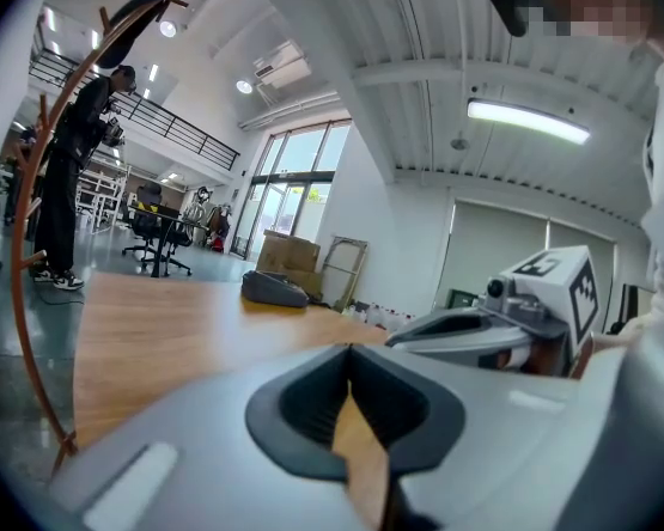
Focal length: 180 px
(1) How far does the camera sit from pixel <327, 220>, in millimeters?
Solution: 3551 mm.
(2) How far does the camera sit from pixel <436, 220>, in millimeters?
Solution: 2669 mm.
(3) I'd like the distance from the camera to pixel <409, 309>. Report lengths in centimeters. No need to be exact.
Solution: 272 cm.
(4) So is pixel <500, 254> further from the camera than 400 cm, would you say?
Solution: Nope.
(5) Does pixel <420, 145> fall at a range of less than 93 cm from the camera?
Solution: Nope.
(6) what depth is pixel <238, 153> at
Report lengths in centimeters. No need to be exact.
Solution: 556 cm.
